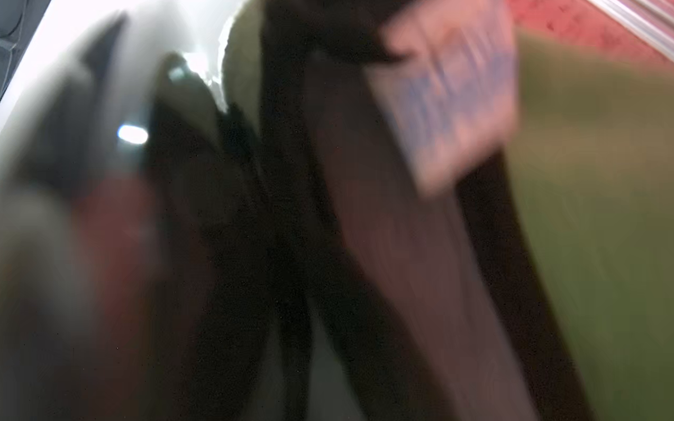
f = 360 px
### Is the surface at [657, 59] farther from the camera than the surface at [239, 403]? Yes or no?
yes

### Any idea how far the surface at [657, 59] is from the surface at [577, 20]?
11.9 centimetres

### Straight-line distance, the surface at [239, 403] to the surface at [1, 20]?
203.7 centimetres

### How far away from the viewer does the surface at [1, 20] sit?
129.6 centimetres

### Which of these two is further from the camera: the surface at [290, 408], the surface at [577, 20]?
the surface at [577, 20]

